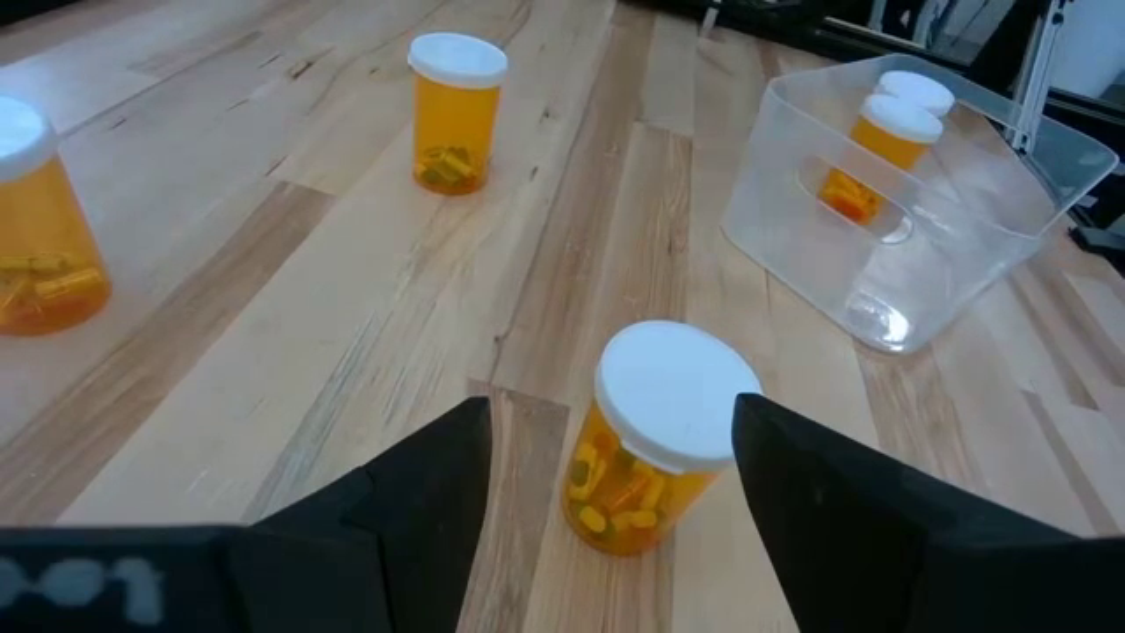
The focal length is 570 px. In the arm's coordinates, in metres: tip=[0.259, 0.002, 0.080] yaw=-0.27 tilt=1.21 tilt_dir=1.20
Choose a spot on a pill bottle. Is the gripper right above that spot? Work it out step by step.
Pill bottle: pixel (654, 451)
Where the gripper would land: (529, 613)
Gap right in the image ≈ 0.019 m
Gap up in the image ≈ 0.016 m
Image right, in the arm's axes = (cos(yaw), sin(yaw)) = (cos(-0.27), sin(-0.27)) = (0.964, -0.267)
Image up, in the arm's axes = (-sin(yaw), cos(yaw)) = (0.267, 0.964)
Move = gap right × image right + gap up × image up = 0.019 × (0.964, -0.267) + 0.016 × (0.267, 0.964) = (0.023, 0.010) m
New position = tip + move = (0.259, 0.002) + (0.023, 0.010) = (0.282, 0.012) m
Distance to move = √(0.023² + 0.010²) = 0.025 m
Lined up (within 0.02 m)? 0.025 ≥ 0.02, so no
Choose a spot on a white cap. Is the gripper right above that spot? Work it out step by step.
White cap: pixel (674, 377)
Where the gripper would land: (529, 613)
Gap right in the image ≈ 0.024 m
Gap up in the image ≈ 0.037 m
Image right, in the arm's axes = (cos(yaw), sin(yaw)) = (cos(-0.27), sin(-0.27)) = (0.964, -0.267)
Image up, in the arm's axes = (-sin(yaw), cos(yaw)) = (0.267, 0.964)
Move = gap right × image right + gap up × image up = 0.024 × (0.964, -0.267) + 0.037 × (0.267, 0.964) = (0.033, 0.029) m
New position = tip + move = (0.259, 0.002) + (0.033, 0.029) = (0.292, 0.031) m
Distance to move = √(0.033² + 0.029²) = 0.044 m
Lined up (within 0.02 m)? 0.044 ≥ 0.02, so no
